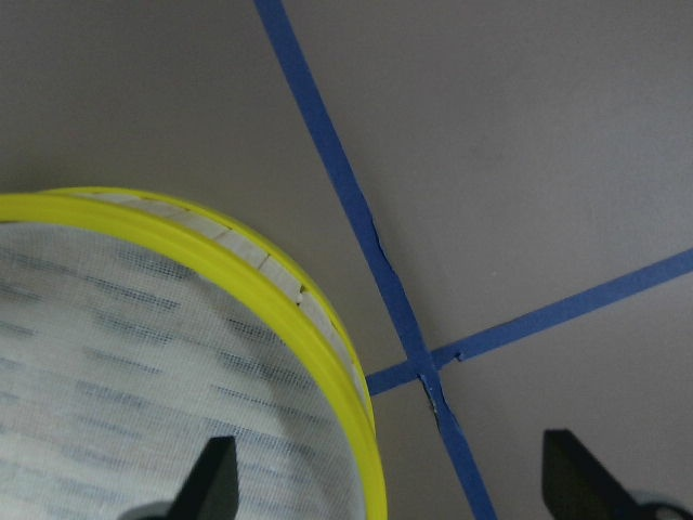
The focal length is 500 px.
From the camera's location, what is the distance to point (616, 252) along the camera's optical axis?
21.4cm

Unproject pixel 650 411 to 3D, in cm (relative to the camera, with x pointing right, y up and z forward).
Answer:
(13.6, -7.1, 22.8)

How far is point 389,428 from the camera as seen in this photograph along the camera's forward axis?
22.7 cm

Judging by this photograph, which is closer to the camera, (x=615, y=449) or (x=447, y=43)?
(x=447, y=43)

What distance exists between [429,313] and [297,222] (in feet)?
0.227

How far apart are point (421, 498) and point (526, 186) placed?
150 millimetres

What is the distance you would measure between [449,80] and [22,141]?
17.4 centimetres

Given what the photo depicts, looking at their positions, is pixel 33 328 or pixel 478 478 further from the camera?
pixel 478 478

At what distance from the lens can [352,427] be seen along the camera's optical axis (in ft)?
0.537

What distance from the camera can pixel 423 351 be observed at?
22.1 cm

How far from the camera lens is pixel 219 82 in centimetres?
19.9

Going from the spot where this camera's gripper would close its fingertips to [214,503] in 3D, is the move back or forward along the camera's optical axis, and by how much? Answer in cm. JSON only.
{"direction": "back", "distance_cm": 3.9}

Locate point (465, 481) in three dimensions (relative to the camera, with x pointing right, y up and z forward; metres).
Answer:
(0.052, -0.105, 0.232)

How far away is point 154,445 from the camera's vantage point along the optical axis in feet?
0.680

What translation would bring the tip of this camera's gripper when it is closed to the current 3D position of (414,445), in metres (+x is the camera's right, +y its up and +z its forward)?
(0.017, -0.026, 0.069)

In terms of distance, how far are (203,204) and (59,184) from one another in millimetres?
59

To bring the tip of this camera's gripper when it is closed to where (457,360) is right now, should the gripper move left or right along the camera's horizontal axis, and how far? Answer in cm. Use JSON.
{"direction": "right", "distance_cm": 3.5}

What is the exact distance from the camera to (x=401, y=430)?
0.745ft

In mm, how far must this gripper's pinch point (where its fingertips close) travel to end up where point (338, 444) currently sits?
45

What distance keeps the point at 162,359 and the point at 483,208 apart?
0.472 ft

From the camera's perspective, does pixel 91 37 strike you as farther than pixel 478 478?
No

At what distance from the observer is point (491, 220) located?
0.211 meters

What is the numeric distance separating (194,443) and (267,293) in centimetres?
9.2

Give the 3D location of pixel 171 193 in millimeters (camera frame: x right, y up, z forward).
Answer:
(-75, 26, 206)

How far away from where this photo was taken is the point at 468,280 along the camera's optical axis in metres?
0.215
